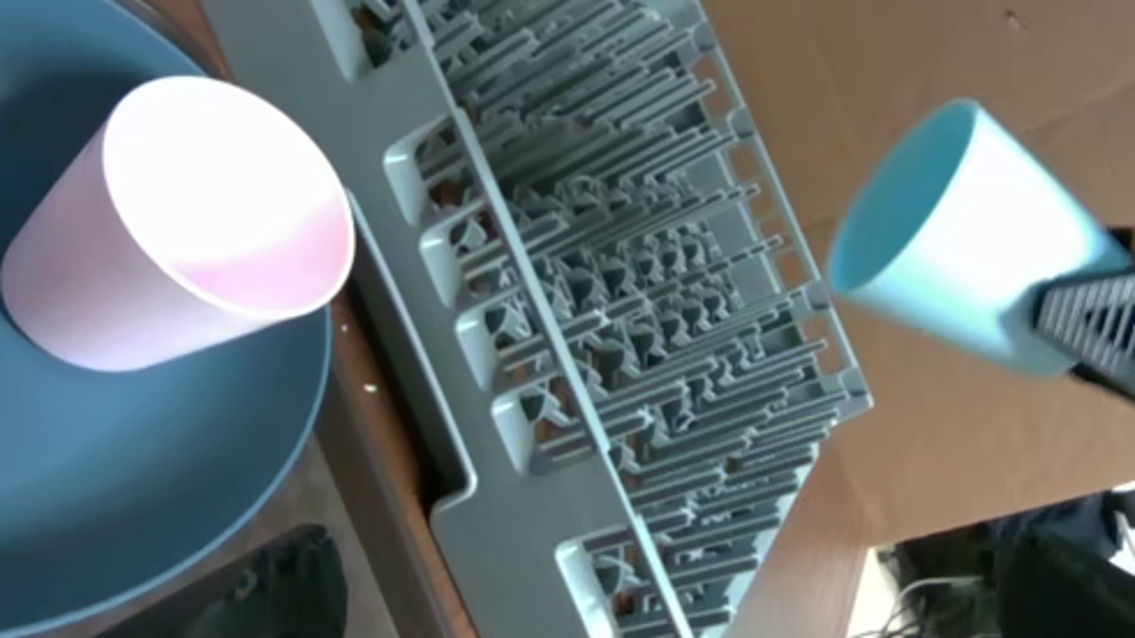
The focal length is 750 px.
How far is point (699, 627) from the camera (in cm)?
38.3
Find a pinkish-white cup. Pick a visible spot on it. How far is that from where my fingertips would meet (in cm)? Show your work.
Where the fingertips would meet: pixel (661, 567), depth ≈ 9.5 cm
Pinkish-white cup: pixel (188, 211), depth ≈ 23.9 cm
Ahead = object depth - fingertip depth = 23.9 - 9.5 = 14.4 cm
Right of the fingertips ≈ -15.4 cm
Down from the fingertips ≈ -6.3 cm
Total distance = √(ahead² + right² + down²) = √(14.4² + (-15.4)² + (-6.3)²) = 22.0 cm
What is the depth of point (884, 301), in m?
0.258
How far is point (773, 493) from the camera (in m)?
0.557
